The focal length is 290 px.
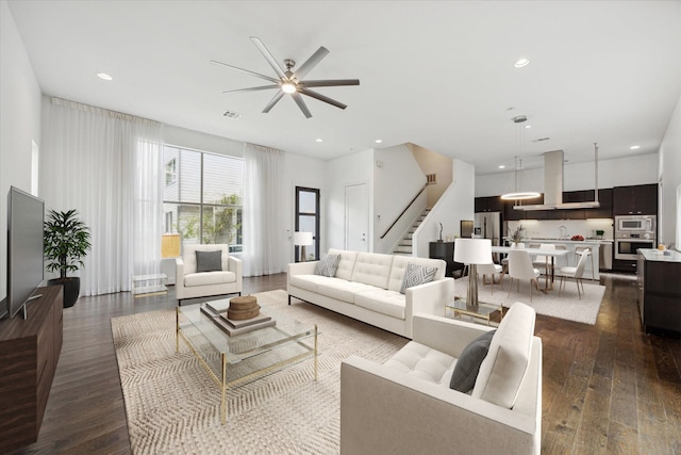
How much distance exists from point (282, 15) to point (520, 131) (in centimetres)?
500

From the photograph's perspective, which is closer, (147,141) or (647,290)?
(647,290)

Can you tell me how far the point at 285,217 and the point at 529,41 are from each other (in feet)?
19.5

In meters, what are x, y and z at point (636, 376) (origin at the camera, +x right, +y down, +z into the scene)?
(2.48, 1.25, 2.40)

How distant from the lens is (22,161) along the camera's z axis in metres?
3.19

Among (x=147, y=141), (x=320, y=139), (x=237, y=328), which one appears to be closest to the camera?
(x=237, y=328)

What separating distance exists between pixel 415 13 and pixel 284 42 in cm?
132

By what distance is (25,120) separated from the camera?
330 cm

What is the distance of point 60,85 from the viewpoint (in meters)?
4.08

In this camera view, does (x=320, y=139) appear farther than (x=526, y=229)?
No

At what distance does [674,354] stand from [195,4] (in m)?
5.52

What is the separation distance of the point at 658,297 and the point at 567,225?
20.7 ft

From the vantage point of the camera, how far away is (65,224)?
4.31m

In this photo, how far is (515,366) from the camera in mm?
977

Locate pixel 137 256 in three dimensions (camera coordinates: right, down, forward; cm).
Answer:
(-368, 52, 521)

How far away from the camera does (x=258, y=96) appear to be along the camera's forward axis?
4277 mm

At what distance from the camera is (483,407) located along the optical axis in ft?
3.26

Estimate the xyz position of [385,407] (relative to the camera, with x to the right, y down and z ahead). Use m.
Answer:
(0.19, 0.74, 1.19)

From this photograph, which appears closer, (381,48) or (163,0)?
(163,0)

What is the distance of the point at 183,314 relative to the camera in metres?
2.81

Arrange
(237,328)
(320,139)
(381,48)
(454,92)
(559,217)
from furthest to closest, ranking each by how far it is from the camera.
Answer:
(559,217) > (320,139) > (454,92) > (381,48) > (237,328)

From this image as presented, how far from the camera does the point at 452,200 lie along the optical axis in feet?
25.7

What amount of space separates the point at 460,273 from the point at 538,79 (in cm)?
470
